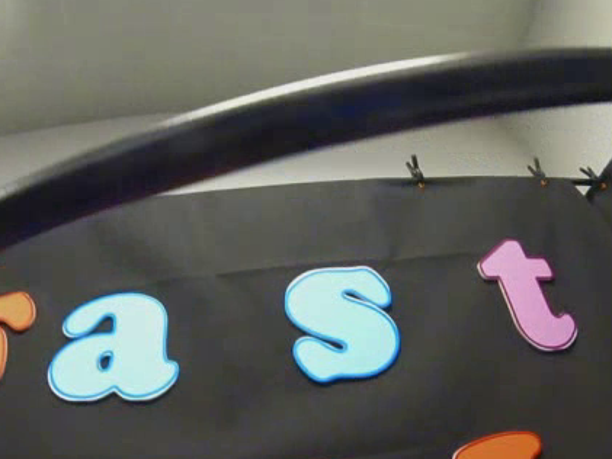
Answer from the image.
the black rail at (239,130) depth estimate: 111 mm.
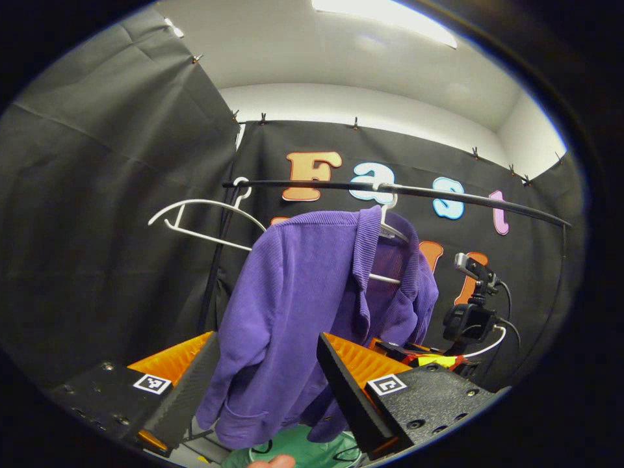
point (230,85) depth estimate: 1630 mm.
